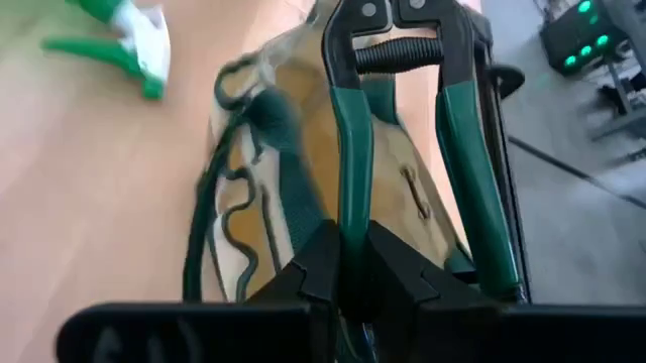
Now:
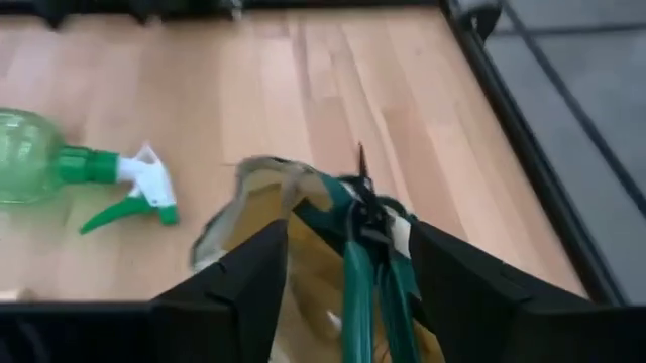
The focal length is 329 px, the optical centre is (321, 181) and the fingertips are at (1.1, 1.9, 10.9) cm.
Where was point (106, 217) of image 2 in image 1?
[83, 48]
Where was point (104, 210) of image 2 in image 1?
[83, 40]
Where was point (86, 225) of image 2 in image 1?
[54, 42]
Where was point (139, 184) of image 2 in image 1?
[135, 39]
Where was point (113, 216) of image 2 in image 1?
[92, 52]
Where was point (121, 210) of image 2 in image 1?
[105, 51]
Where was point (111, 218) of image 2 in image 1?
[89, 53]
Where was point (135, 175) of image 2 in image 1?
[134, 29]
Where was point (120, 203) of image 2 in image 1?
[106, 43]
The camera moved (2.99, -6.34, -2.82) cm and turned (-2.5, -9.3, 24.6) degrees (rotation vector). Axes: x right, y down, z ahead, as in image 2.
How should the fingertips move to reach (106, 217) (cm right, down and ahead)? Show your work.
Match in image 1: (83, 48)
Lens distortion: small
Corrected for the turn = (83, 48) rotated by (2.5, 9.3, -24.6) degrees = (121, 137)
Shift in y = 137 - 217 = -80 px
Pixels from centre = 137 - 181 = -44 px
Depth = (focal length * move down - pixels from centre * move ahead) / shift = (329 * (-6.34) - (-44) * (-2.82)) / (-80) = (-2085.86 - 124.08) / (-80) = -2209.94 / (-80) = 27.6 cm
Right of the camera ~ -18.3 cm
Down from the camera ~ 3.1 cm
Offset = (right, down, depth) - fingertips = (-18.3, 3.1, 27.6) - (1.1, 1.9, 10.9) = (-19.4, 1.2, 16.7) cm
Between the fingers? no
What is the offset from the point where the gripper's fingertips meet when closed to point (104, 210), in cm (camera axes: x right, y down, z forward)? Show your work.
Match in image 1: (83, 40)
Lens distortion: small
Corrected for the turn = (83, 40) rotated by (2.5, 9.3, -24.6) degrees = (118, 131)
Shift in y = 131 - 210 = -79 px
Pixels from centre = 131 - 181 = -50 px
Depth = (focal length * move down - pixels from centre * move ahead) / shift = (329 * (-6.34) - (-50) * (-2.82)) / (-79) = (-2085.86 - 141) / (-79) = -2226.86 / (-79) = 28.2 cm
Right of the camera ~ -18.8 cm
Down from the camera ~ 2.5 cm
Offset = (right, down, depth) - fingertips = (-18.8, 2.5, 28.2) - (1.1, 1.9, 10.9) = (-19.9, 0.6, 17.3) cm
Between the fingers? no
